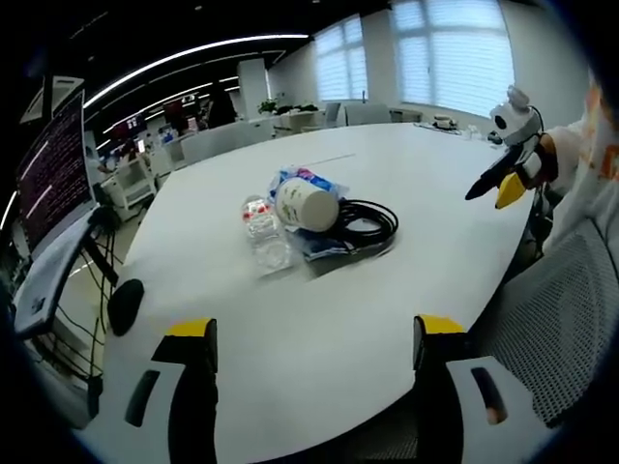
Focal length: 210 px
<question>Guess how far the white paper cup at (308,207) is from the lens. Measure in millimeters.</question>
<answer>243 millimeters</answer>
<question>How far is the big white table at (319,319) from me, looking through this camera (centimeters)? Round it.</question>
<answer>21 centimeters</answer>
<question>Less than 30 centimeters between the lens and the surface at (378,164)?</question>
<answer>no</answer>
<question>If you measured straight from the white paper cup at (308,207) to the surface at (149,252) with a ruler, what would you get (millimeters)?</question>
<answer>364 millimeters</answer>
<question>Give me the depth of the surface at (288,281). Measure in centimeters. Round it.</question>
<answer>25 centimeters</answer>
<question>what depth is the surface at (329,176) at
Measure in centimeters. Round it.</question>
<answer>52 centimeters</answer>
